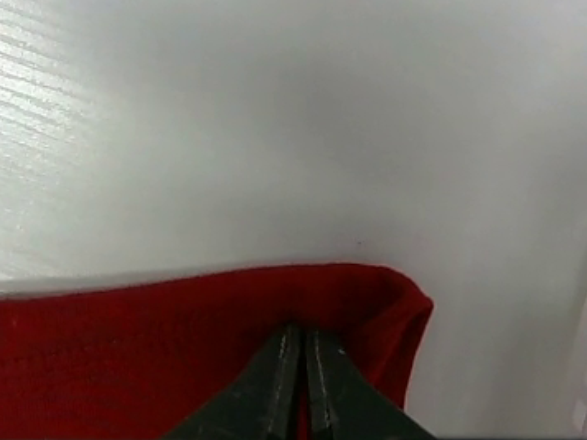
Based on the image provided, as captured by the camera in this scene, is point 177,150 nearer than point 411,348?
Yes

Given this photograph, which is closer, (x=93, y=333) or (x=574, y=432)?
(x=93, y=333)

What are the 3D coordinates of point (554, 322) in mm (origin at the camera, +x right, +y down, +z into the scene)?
(69, 27, 170)

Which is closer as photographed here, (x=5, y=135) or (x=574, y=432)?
(x=5, y=135)

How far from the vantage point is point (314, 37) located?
13.9cm

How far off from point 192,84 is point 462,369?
0.098 m

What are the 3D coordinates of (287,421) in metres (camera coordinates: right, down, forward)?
(-0.001, 0.028, 0.090)

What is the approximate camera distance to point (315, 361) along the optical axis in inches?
4.55

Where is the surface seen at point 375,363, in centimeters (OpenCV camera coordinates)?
(2.0, 3.5, 15.5)

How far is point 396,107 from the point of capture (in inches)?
5.80

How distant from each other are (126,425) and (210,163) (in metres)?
0.062

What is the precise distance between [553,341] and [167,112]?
0.116 meters

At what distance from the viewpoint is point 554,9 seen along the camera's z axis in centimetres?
15.1

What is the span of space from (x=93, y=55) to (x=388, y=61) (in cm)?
6.2

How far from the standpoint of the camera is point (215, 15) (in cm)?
13.4

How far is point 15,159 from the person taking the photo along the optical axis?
0.429 feet

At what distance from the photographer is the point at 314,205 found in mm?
148

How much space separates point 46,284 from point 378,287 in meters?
0.074

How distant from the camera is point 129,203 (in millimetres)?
138

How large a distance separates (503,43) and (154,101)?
0.080 meters

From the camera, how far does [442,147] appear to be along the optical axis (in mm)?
152
